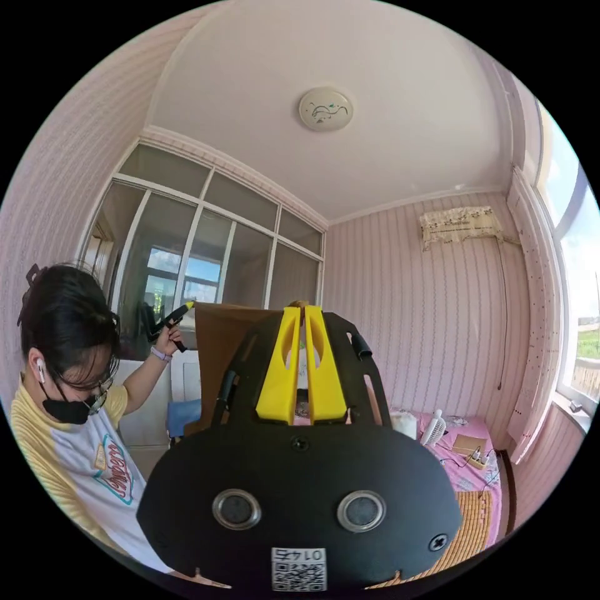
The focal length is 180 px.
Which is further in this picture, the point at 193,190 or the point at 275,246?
the point at 275,246

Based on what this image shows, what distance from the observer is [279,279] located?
8.013 ft

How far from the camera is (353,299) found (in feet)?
8.087

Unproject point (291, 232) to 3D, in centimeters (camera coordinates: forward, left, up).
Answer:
(252.7, 11.0, 111.9)

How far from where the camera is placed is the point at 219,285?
6.146 feet

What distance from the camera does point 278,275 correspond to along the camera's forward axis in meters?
2.431

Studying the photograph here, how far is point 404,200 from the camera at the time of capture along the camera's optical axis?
202.3 cm

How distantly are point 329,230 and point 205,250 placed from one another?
216.6 centimetres

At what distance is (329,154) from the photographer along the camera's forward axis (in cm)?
153.7

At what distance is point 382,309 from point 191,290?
2280 millimetres

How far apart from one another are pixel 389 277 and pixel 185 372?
2627 mm

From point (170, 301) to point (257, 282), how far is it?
1.068 metres

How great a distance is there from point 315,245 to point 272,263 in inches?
39.08

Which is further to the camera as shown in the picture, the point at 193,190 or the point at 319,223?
the point at 319,223

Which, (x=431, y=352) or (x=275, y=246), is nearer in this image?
(x=431, y=352)

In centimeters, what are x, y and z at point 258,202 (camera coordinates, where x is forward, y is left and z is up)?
(208.2, 54.0, 138.9)

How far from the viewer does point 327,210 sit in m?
2.698

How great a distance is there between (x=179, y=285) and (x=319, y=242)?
232.7 cm

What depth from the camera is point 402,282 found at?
198.0 centimetres

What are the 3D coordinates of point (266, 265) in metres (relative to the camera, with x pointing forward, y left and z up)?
(2.285, 0.431, 0.545)

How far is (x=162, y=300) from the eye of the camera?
4.752ft
